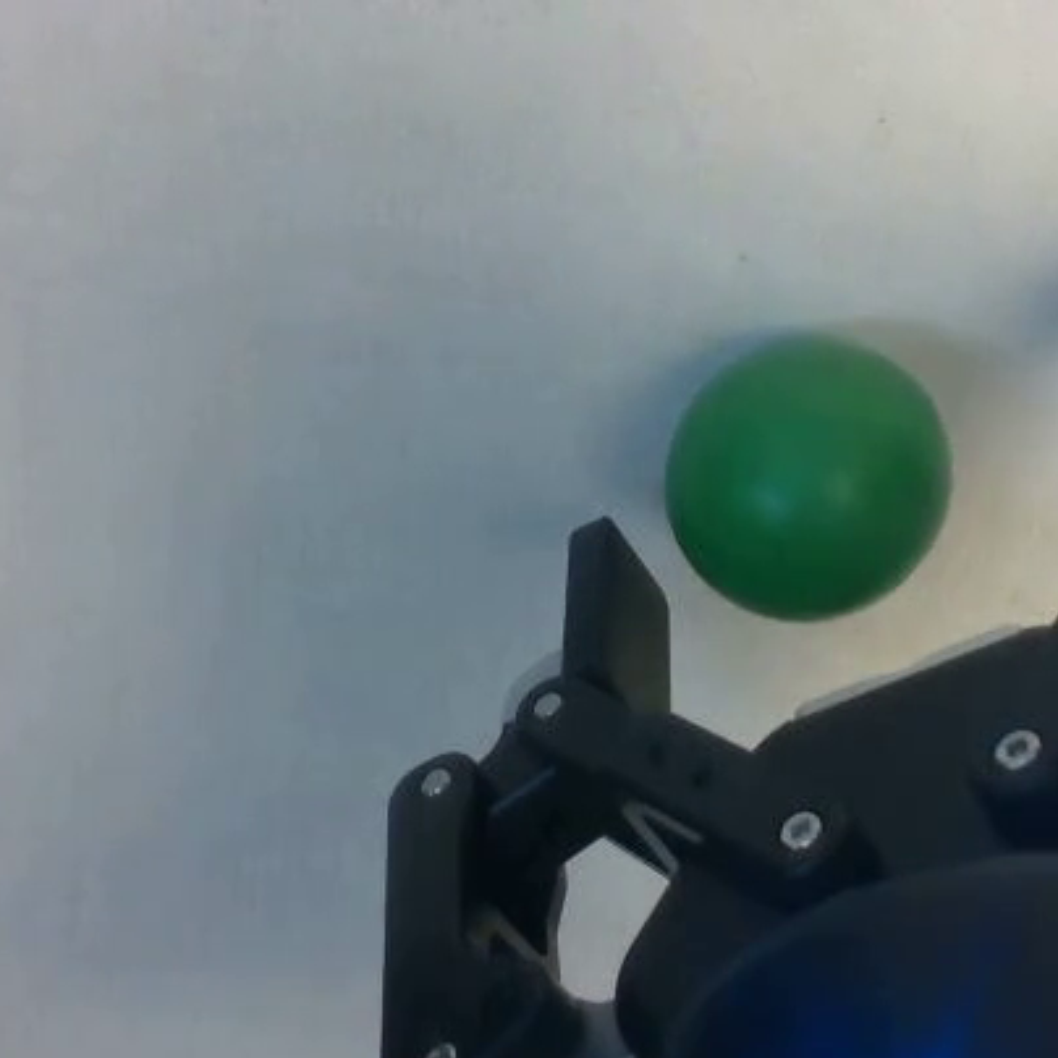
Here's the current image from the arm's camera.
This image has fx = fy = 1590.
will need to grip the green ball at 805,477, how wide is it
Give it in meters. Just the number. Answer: 0.043
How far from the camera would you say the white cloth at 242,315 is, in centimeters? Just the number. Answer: 25.7
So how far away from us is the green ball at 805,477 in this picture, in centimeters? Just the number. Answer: 22.6
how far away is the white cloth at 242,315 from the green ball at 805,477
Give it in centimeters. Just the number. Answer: 9.8
